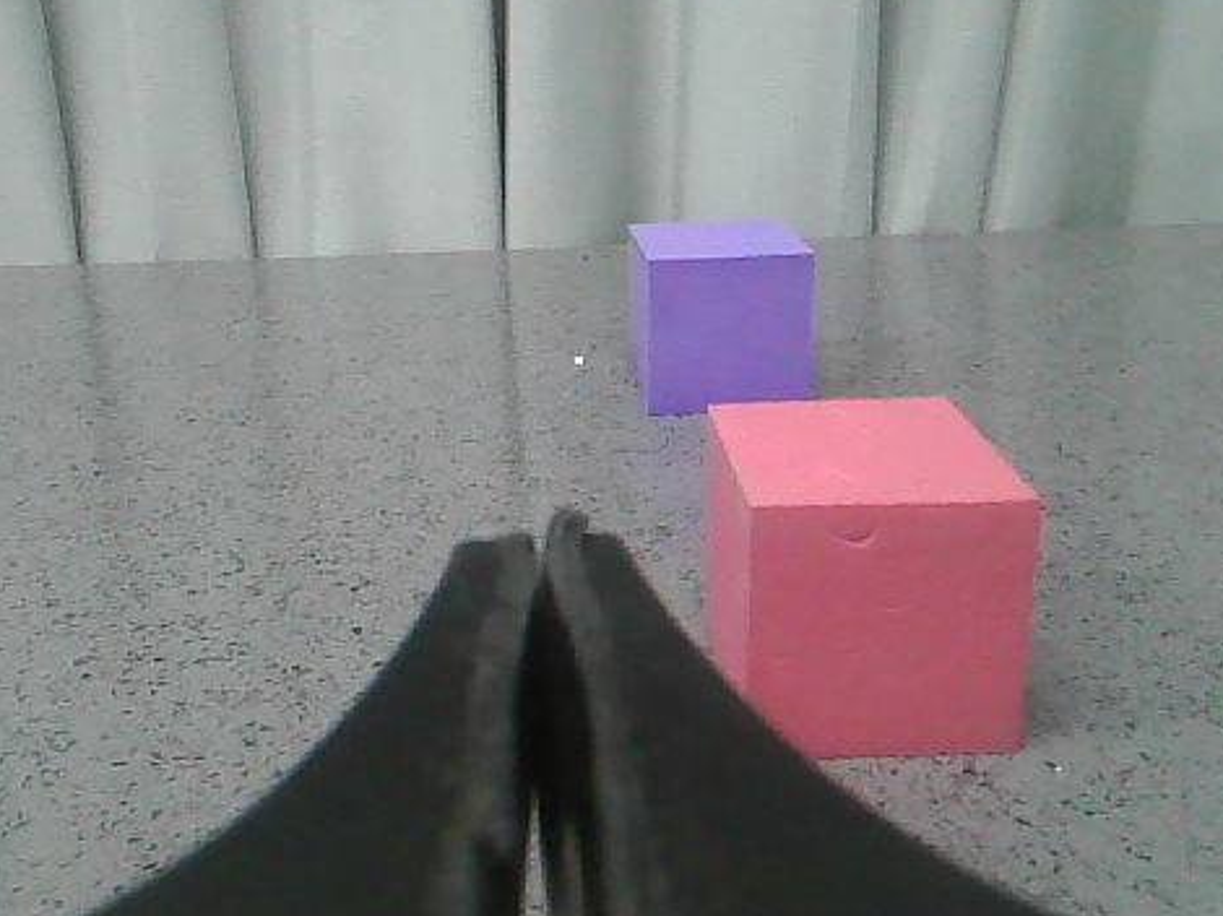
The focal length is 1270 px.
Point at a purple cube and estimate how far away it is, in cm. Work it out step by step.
Location: (722, 290)
Edge pixels: (634, 318), (811, 312)
Apparent span = sqrt((811 - 634)^2 + (318 - 312)^2) = 177 px
Real span ≈ 6.4 cm
Distance = focal length * real span / apparent span = 1270 * 6.4 / 177 = 45.9 cm
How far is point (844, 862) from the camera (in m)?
0.07
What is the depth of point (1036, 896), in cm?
23.7
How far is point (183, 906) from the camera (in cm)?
6.3
